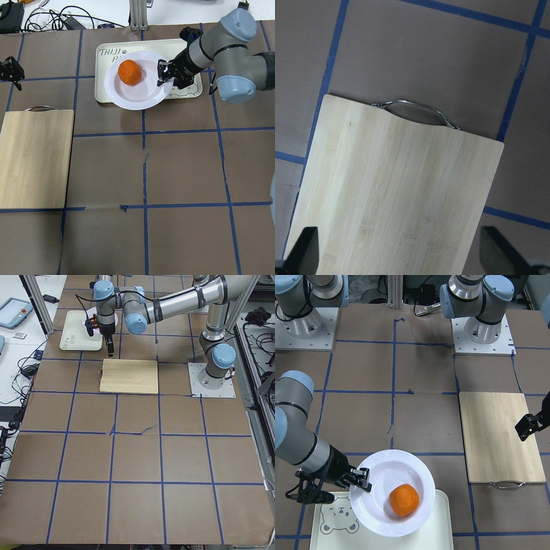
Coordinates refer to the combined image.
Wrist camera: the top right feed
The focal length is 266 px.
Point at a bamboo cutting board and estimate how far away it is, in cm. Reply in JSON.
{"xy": [403, 189], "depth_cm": 34.8}
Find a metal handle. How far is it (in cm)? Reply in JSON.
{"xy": [425, 106], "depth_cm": 34.8}
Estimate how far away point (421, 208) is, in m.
0.350
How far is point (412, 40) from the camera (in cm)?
34.1
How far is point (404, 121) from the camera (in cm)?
34.1
